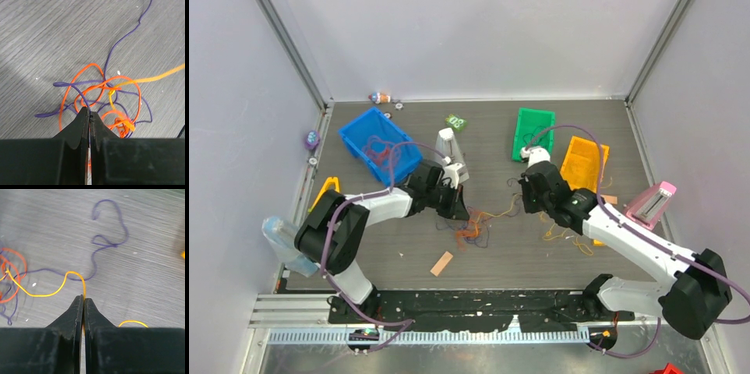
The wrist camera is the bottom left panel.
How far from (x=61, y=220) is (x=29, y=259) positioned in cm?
8.3

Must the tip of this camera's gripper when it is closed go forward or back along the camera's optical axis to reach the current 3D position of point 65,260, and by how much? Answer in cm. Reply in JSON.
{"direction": "forward", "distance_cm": 12.4}

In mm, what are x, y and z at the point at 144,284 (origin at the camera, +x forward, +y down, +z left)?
(273, 5, -84)

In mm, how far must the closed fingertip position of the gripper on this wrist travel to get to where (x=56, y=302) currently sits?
139

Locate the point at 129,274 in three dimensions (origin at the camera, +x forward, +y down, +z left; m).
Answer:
(0.273, -0.011, -0.060)

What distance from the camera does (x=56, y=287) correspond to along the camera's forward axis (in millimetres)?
276

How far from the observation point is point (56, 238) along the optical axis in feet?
0.888

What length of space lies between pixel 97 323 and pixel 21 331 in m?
0.056

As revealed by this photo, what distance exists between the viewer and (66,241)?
27.1 centimetres

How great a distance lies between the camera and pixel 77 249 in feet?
0.890

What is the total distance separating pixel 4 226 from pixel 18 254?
2.08 inches

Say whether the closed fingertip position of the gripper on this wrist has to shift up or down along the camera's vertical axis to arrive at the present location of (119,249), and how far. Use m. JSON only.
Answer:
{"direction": "up", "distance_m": 0.069}

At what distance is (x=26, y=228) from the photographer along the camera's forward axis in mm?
270

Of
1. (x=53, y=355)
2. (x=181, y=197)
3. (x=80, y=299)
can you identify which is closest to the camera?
(x=53, y=355)

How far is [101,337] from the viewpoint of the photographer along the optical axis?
3.4 cm

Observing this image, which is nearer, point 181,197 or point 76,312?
point 76,312

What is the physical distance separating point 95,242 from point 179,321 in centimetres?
18.8

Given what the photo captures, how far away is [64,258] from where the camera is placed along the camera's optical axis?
273 mm

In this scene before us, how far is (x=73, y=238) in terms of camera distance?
270 millimetres

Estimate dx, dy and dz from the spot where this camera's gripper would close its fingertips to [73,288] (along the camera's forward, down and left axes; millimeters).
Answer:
(126, -5, 24)

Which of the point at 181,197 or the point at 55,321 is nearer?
the point at 55,321

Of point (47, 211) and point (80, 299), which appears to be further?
point (47, 211)

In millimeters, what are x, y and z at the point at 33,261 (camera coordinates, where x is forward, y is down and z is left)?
(274, -33, 99)

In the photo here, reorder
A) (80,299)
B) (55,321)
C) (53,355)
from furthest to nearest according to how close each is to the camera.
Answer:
(80,299)
(55,321)
(53,355)

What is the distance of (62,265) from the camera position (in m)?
0.273

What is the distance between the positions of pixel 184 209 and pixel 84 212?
158 mm

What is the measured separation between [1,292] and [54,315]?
3.92 inches
